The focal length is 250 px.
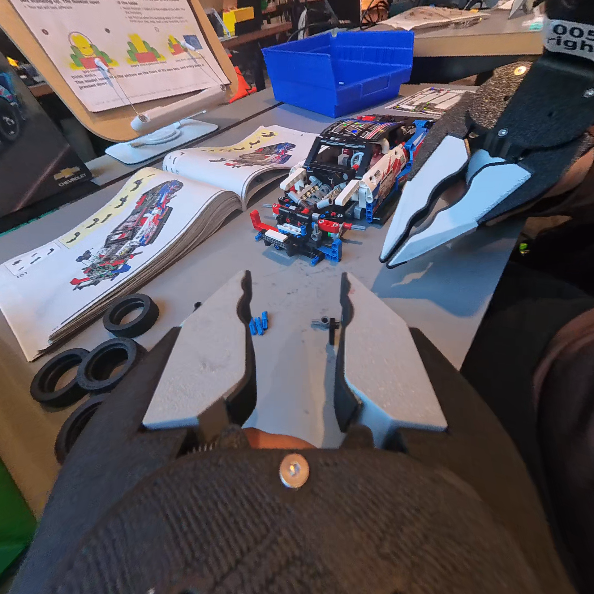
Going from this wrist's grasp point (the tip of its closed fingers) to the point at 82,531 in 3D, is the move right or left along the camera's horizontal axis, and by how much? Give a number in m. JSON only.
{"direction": "left", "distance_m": 0.039}

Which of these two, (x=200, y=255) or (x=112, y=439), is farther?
(x=200, y=255)

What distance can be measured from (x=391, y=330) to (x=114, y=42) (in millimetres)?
619

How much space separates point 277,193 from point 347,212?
12.3 cm

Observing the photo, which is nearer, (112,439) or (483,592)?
(483,592)

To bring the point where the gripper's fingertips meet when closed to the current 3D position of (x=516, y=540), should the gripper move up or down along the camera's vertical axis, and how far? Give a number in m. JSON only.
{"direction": "down", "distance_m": 0.058}

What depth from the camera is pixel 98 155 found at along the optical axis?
159.7cm

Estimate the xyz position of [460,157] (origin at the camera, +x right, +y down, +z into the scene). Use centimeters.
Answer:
(11.8, -10.1, 18.0)

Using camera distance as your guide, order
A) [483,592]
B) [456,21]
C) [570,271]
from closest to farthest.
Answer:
[483,592]
[456,21]
[570,271]

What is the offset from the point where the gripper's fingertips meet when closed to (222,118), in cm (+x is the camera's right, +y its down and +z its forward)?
(-18.8, -43.8, 47.8)

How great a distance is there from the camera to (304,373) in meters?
0.184

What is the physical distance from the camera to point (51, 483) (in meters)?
0.157

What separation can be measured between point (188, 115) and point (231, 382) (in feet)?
1.931

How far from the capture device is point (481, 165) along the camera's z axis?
191mm

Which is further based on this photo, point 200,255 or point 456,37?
point 456,37

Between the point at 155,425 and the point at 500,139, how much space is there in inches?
9.68

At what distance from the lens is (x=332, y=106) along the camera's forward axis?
514 millimetres

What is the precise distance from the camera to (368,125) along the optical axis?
0.287m

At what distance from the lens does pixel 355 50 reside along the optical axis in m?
0.621

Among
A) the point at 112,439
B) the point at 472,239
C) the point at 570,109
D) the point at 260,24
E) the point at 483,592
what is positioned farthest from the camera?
the point at 260,24

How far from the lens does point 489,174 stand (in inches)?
6.74

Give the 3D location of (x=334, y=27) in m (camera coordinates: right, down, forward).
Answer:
(0.117, -0.838, 0.774)

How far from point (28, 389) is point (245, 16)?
2.739m

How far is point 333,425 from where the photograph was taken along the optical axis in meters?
0.159

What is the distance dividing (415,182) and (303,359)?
0.162 meters

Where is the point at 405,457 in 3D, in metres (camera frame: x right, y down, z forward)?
(0.023, 0.034, 0.052)

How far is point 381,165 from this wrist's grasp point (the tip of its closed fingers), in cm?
19.8
